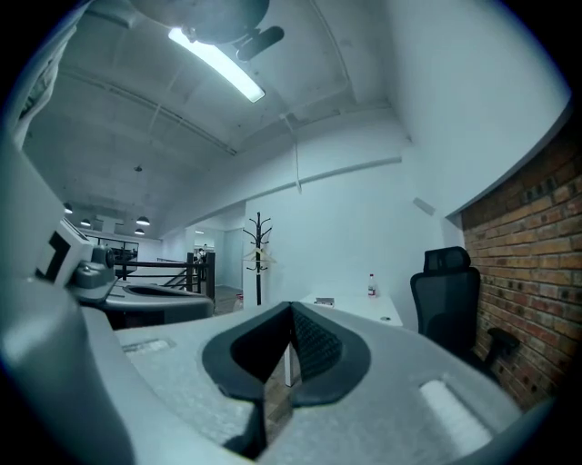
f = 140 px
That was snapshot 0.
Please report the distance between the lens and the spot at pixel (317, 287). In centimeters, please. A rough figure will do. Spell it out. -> One hundred forty-six centimetres
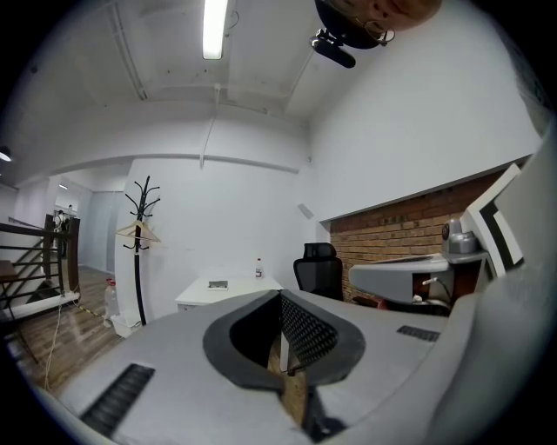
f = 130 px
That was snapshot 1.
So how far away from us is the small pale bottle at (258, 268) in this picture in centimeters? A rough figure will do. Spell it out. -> One hundred thirty-four centimetres
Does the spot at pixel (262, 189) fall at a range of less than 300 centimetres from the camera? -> Yes
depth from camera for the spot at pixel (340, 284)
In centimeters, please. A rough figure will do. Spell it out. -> One hundred seventeen centimetres
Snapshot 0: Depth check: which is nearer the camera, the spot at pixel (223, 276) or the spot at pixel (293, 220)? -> The spot at pixel (293, 220)
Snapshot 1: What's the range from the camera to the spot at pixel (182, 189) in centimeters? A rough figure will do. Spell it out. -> One hundred thirty-four centimetres
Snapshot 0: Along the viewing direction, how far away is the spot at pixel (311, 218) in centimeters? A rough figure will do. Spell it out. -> One hundred sixty-eight centimetres
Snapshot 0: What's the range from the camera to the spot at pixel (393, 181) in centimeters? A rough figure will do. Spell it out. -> One hundred twenty-two centimetres
